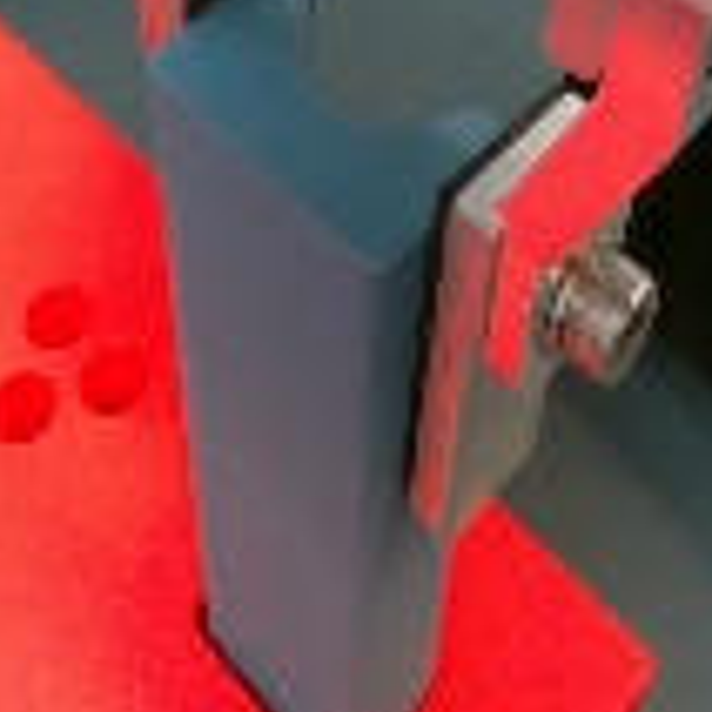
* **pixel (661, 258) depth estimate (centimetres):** 29.3
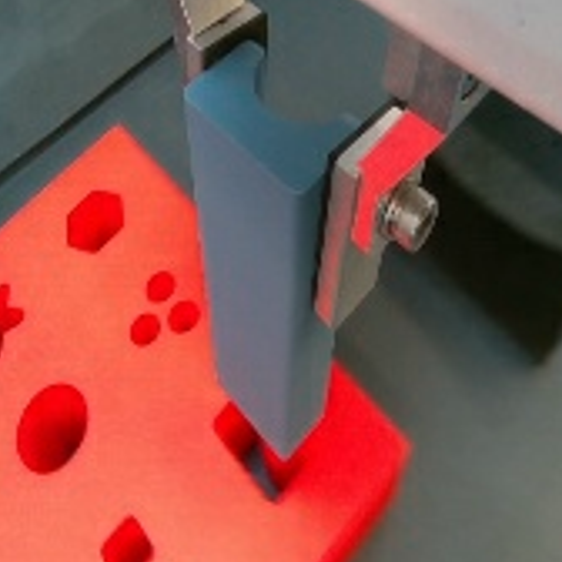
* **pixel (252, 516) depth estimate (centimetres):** 21.6
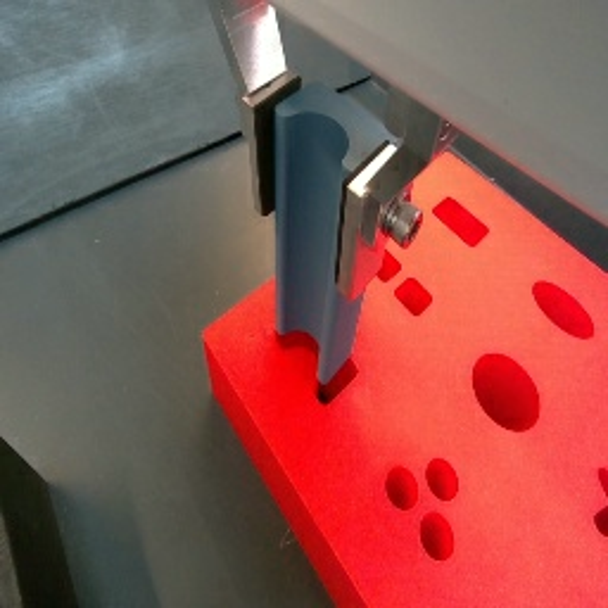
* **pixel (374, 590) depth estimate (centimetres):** 14.8
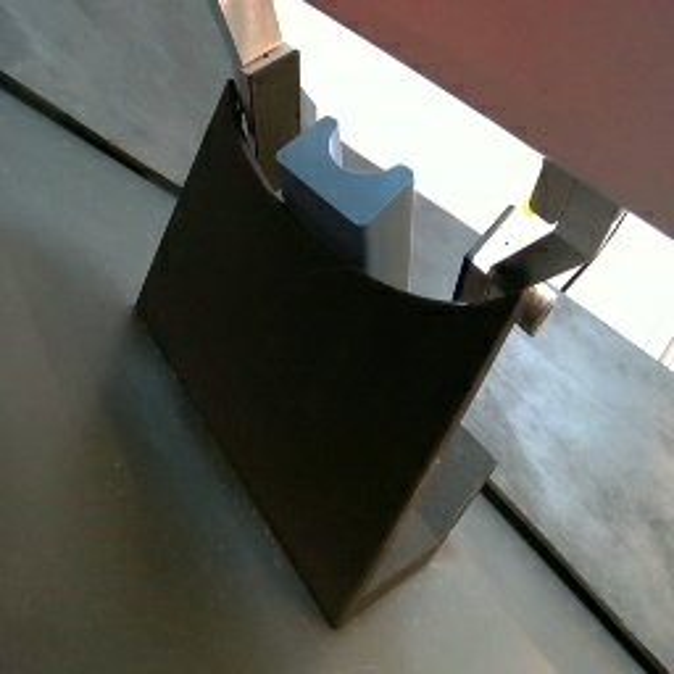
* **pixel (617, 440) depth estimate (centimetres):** 31.4
